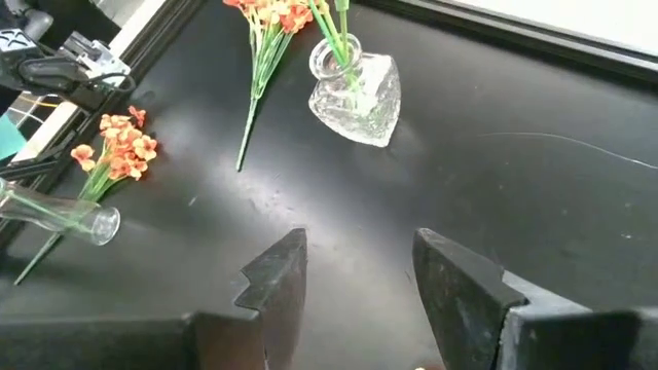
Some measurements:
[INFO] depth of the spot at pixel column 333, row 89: 29.1 centimetres
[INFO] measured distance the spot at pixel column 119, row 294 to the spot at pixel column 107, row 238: 9.3 centimetres
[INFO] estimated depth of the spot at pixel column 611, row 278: 26.1 centimetres
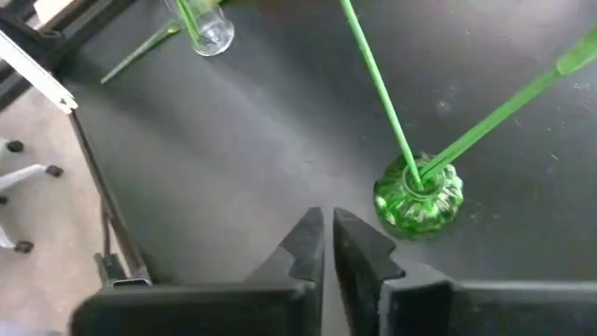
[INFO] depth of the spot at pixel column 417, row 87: 30.3 centimetres
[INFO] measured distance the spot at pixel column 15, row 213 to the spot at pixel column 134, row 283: 195.4 centimetres
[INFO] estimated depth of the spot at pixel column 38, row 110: 185.5 centimetres
